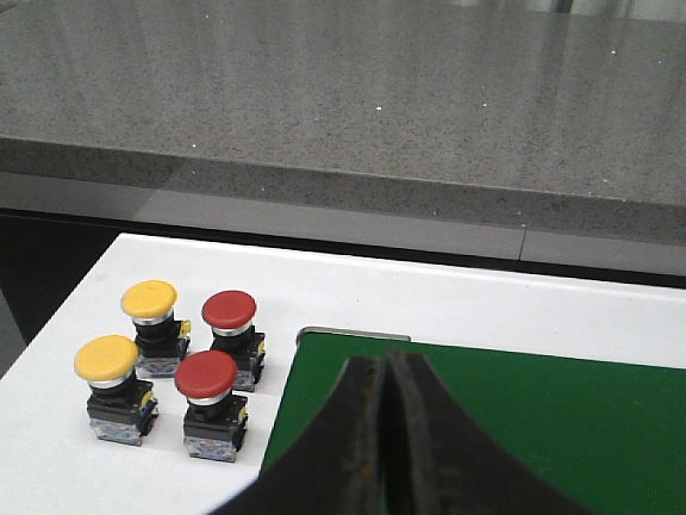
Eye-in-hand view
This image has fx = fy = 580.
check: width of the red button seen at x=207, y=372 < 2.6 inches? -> yes
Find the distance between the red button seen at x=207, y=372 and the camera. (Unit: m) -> I'd estimate 0.368 metres.
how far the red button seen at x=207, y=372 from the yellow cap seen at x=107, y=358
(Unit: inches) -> The distance is about 2.6 inches.
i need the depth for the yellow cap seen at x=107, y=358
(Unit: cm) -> Depth: 37.4 centimetres.
